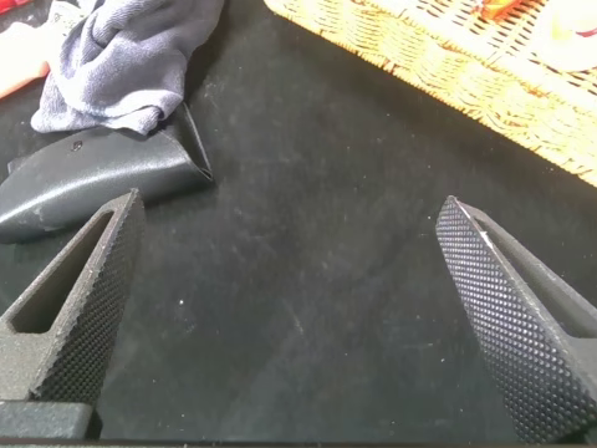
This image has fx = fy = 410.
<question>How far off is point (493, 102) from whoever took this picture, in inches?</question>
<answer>10.3 inches</answer>
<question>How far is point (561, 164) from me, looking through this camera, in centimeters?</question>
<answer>27.4 centimeters</answer>
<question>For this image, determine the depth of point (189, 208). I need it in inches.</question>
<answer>11.8 inches</answer>
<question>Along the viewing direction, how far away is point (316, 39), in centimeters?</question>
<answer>31.5 centimeters</answer>
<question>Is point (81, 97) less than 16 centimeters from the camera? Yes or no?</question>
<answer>no</answer>
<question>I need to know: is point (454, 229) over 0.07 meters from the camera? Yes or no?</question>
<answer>yes</answer>
